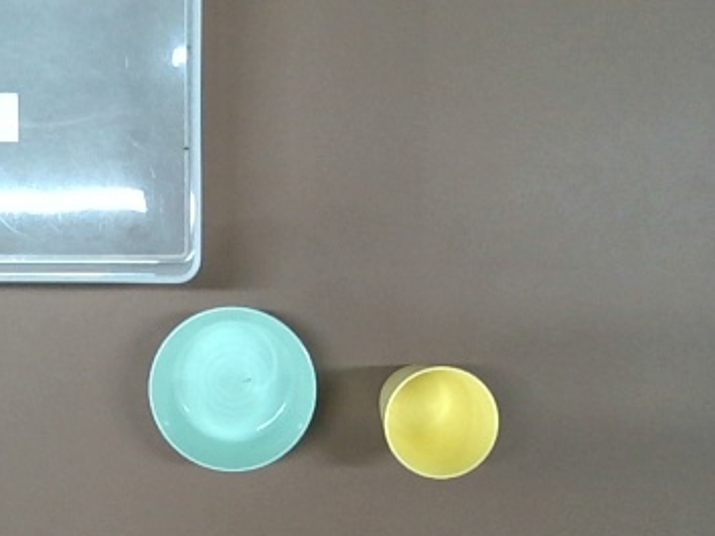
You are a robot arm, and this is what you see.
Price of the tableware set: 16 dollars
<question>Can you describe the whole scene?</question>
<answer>A round mint green bowl and a yellow cup sit near each other on a plain brown surface. At the upper left is part of a clear, rounded-corner plastic container or lid, with bright light reflecting off it and a bit of white at the photo's edge. The rest of the surface is empty.</answer>
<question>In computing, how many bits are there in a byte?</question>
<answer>Eight bits</answer>
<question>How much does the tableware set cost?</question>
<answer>16 dollars</answer>
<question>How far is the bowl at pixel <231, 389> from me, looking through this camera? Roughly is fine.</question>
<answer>59cm</answer>
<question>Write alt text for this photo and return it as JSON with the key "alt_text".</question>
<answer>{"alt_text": "Top-down view of a mint green bowl and a yellow cup on a brown surface, with the corner of a clear plastic container at the upper left."}</answer>
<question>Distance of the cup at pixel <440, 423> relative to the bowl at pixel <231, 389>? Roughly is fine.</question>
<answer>16cm</answer>
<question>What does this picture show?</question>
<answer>It shows a mint green bowl, a yellow cup and part of a clear plastic container on a plain brown surface, seen from above.</answer>
